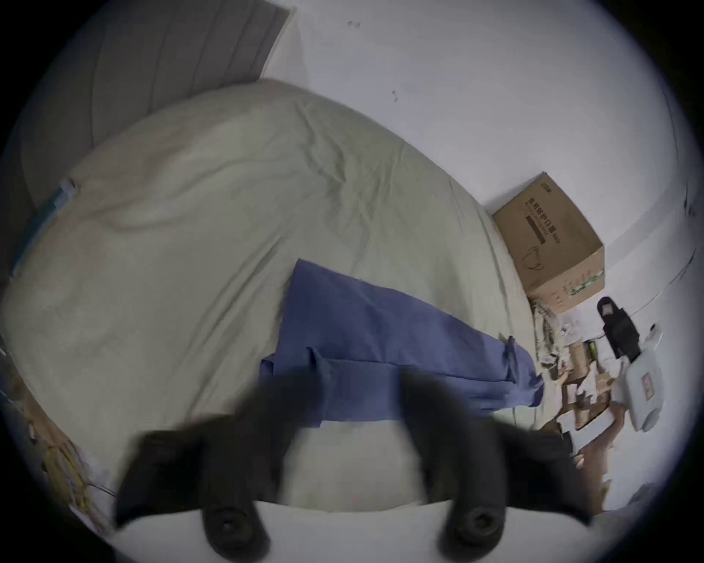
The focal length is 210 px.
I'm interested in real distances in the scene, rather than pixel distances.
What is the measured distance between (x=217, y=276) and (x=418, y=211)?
1.379ft

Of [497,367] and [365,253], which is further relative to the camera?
[497,367]

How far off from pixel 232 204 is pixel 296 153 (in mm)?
184

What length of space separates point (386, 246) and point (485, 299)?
312mm

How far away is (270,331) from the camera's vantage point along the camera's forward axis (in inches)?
6.69

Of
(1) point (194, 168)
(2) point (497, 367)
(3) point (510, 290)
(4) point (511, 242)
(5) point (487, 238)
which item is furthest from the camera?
(4) point (511, 242)

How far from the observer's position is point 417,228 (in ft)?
1.31

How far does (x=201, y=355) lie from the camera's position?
0.13m

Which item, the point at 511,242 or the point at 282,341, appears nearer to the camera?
the point at 282,341

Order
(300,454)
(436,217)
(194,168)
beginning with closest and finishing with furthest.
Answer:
(300,454) → (194,168) → (436,217)

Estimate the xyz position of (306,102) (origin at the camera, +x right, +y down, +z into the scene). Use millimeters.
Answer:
(-155, -608, 519)

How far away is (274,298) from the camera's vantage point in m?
0.19

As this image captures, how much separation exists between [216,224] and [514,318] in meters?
0.76

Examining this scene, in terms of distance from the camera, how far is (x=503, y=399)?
0.27 metres

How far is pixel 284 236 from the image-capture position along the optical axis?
225mm

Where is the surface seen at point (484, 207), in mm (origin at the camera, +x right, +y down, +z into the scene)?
(834, -473, 1091)

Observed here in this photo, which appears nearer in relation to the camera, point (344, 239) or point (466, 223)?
point (344, 239)

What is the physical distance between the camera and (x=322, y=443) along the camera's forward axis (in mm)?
143

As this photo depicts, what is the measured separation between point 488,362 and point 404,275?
225mm

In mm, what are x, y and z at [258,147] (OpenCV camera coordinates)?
(-156, -224, 277)

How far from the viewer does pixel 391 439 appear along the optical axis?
0.569ft

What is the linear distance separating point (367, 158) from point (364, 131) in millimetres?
252

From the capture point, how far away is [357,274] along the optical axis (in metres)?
0.25
